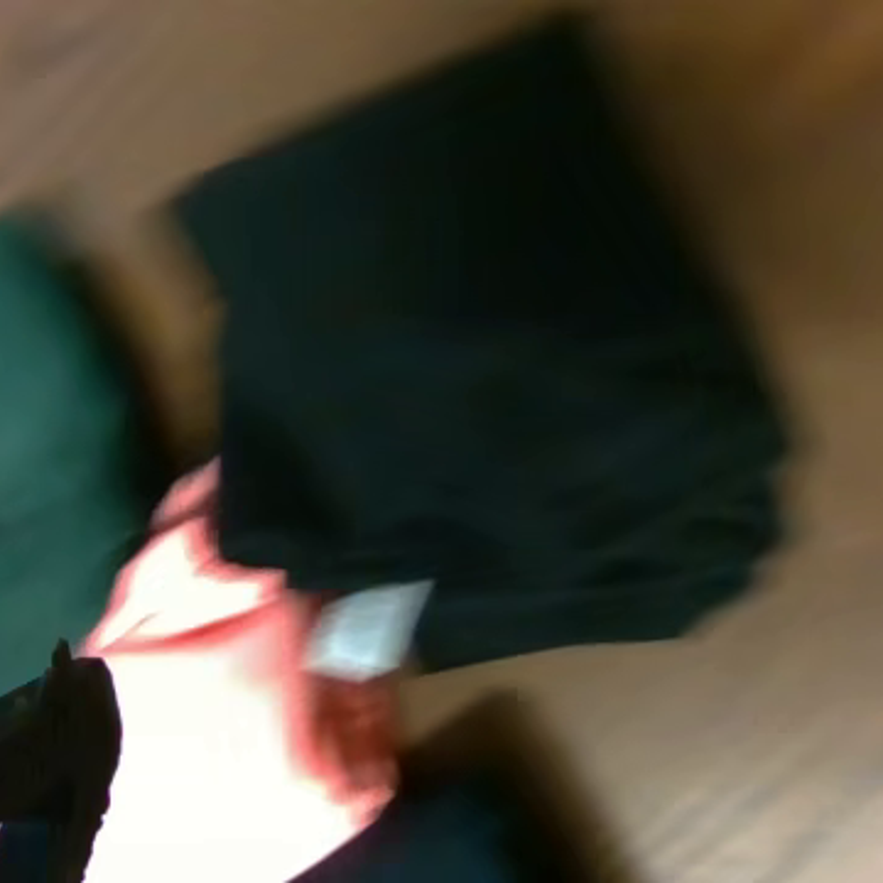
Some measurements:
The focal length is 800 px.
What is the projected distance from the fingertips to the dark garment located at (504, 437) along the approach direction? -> ~12.7 cm
